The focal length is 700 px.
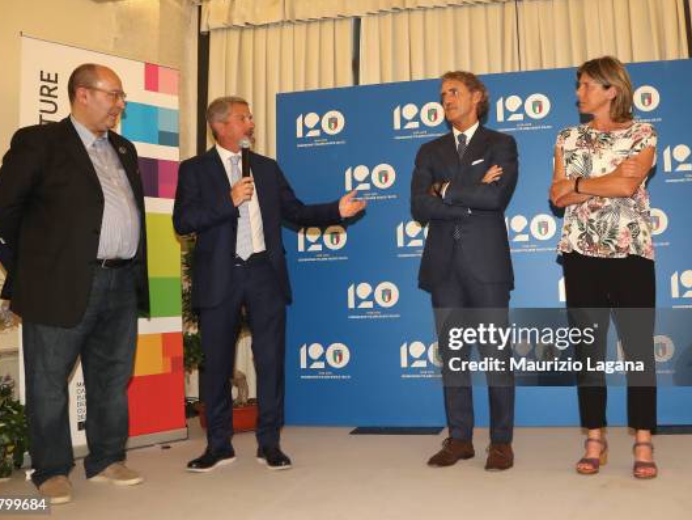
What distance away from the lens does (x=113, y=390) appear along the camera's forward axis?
10.8 feet

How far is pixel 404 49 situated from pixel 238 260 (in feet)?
10.1

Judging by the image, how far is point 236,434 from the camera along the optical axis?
177 inches

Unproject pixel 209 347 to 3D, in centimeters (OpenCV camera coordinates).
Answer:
(-66, 43, 340)

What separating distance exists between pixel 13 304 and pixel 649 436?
9.11 ft

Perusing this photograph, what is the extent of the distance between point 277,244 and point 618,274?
63.4 inches

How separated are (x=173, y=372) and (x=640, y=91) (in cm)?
330

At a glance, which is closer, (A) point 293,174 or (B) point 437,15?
(A) point 293,174

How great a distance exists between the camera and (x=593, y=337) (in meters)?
3.02

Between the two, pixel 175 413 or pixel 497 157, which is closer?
pixel 497 157

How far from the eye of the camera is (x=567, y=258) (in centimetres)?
309

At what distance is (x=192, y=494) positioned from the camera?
9.65 ft

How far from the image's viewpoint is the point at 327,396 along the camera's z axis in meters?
4.51

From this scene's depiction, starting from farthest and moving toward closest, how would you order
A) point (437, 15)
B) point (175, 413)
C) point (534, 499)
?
1. point (437, 15)
2. point (175, 413)
3. point (534, 499)

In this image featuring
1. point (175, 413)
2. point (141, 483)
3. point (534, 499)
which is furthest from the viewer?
point (175, 413)

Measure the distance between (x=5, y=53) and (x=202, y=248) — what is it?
2070 millimetres

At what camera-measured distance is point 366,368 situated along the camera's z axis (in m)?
4.45

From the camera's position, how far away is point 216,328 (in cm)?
339

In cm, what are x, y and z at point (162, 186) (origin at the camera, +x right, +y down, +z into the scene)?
(-112, -45, 429)

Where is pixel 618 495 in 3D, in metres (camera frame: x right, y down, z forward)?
(1.05, 0.91, 2.67)

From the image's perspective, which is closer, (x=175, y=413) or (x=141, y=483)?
(x=141, y=483)

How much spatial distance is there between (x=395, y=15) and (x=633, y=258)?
3.61 m

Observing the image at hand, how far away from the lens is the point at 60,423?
3.02 m
